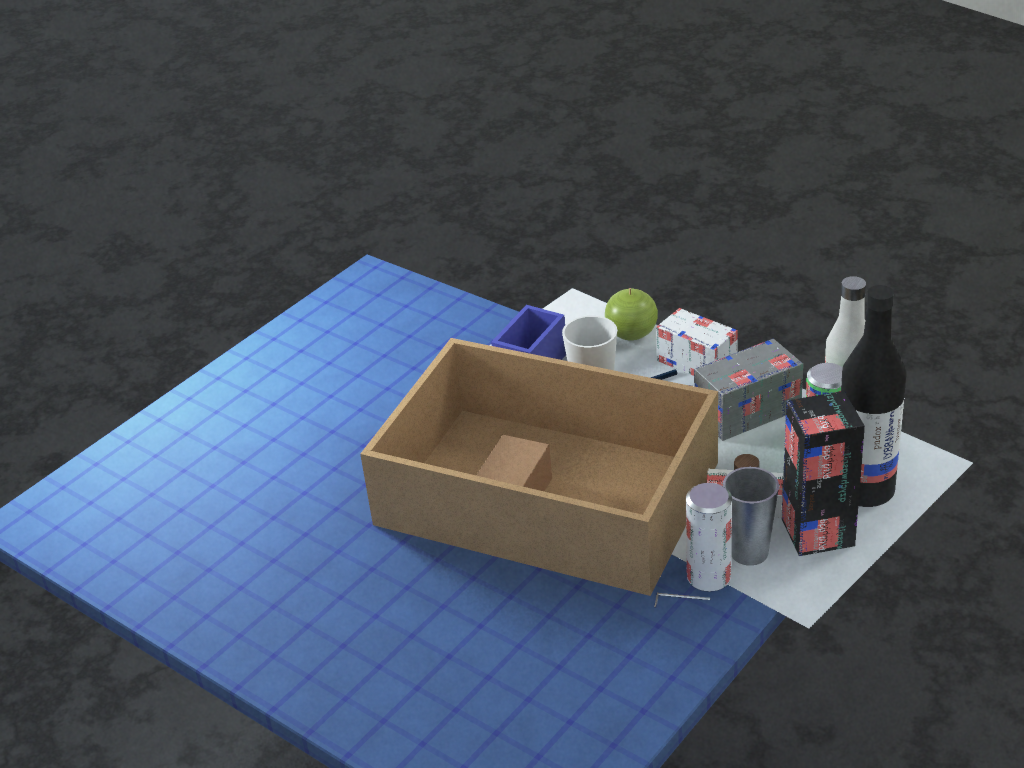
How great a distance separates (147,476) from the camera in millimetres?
2096

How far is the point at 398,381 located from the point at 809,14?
284.0 cm

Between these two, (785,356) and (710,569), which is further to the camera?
(785,356)

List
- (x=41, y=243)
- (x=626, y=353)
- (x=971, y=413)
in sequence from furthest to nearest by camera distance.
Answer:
(x=41, y=243) → (x=971, y=413) → (x=626, y=353)

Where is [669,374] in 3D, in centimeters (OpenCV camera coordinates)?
(22.4, -1.3, 217.8)

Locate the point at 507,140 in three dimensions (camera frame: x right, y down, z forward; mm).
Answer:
(-12, -656, 4130)

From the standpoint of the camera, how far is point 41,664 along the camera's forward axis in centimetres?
271.5

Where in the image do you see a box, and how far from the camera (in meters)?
[693, 341], 2.143 meters

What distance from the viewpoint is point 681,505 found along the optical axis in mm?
1894

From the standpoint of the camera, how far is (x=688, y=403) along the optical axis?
1.973 meters

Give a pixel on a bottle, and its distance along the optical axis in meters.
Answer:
[877, 398], 1.831 meters

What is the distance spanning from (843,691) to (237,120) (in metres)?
2.578

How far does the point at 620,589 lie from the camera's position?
1.855 metres

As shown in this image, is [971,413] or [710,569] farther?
[971,413]

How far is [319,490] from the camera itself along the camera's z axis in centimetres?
204.5

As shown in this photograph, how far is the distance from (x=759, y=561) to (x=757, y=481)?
0.100 metres

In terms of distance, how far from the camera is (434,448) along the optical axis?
2089mm

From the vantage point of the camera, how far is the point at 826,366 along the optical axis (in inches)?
76.94

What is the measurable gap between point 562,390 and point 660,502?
30.1 centimetres
